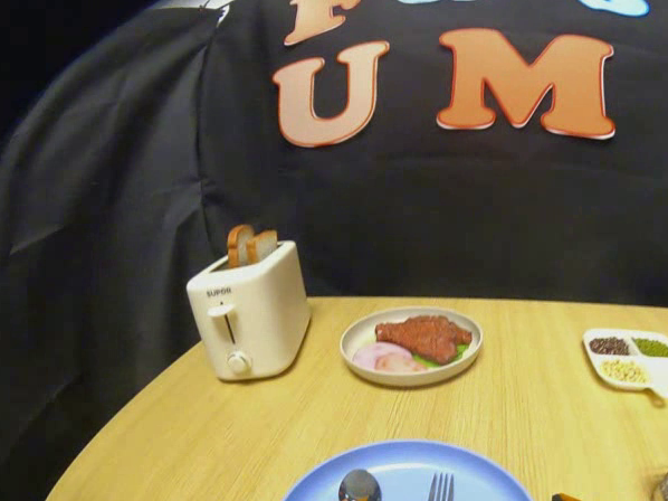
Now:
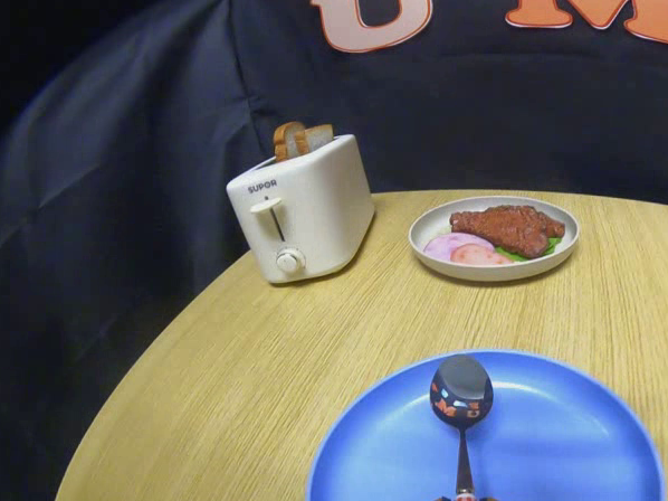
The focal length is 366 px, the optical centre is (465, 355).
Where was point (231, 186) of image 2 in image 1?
[191, 286]
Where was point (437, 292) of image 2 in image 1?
[364, 395]
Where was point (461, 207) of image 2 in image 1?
[385, 318]
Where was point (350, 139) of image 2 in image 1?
[292, 246]
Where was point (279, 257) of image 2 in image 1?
[230, 358]
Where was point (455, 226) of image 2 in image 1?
[379, 336]
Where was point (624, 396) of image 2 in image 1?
[515, 472]
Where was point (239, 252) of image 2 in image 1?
[189, 341]
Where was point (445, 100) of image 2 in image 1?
[375, 209]
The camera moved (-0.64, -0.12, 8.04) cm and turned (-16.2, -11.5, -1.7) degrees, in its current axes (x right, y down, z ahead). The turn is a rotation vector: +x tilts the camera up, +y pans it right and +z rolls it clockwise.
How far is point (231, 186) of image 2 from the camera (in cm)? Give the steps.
Same point in image 1: (191, 286)
Lens distortion: too large to triangulate
Depth by eye ≈ 29.8 cm
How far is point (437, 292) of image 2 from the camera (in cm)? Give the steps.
Same point in image 1: (364, 395)
Lens distortion: too large to triangulate
Depth by eye ≈ 36.9 cm
